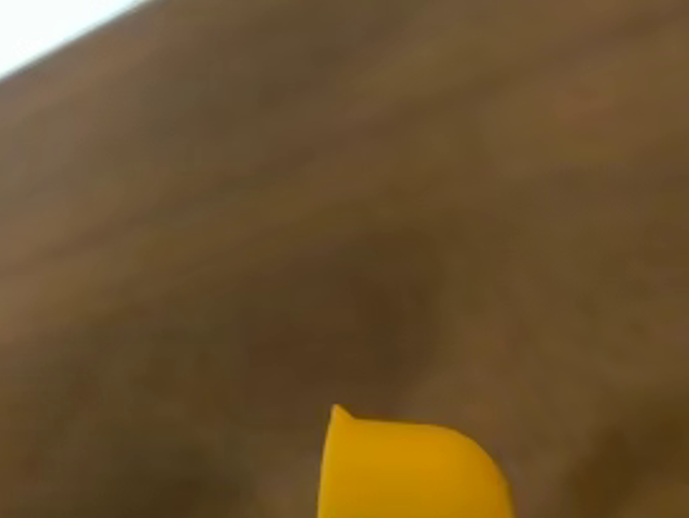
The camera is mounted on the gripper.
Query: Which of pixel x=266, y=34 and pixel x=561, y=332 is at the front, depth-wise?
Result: Pixel x=561, y=332, by the look of it.
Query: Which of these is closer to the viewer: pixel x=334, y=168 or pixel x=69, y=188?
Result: The closer one is pixel x=334, y=168.
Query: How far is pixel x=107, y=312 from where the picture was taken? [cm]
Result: 35.0 centimeters, roughly.
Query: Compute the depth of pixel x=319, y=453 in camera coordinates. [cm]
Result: Maybe 28.2 centimeters.
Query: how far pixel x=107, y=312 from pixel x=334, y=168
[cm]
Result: Estimated: 12.0 centimeters.
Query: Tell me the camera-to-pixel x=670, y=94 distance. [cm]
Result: Close to 25.6 centimeters.
